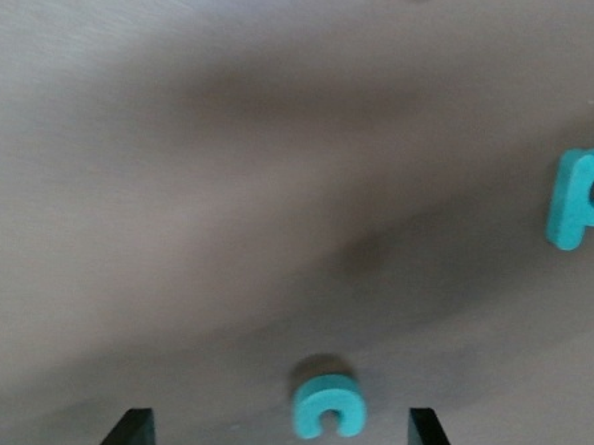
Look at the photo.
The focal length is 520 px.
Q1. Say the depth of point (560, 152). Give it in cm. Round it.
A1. Its depth is about 16 cm.

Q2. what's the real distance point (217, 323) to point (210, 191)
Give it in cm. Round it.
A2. I get 4 cm.

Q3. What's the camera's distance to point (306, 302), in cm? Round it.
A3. 17 cm from the camera.

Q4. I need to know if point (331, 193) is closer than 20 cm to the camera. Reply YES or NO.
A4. YES

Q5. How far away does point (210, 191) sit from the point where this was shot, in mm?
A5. Somewhere near 152 mm.

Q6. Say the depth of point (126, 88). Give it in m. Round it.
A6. That's 0.14 m.

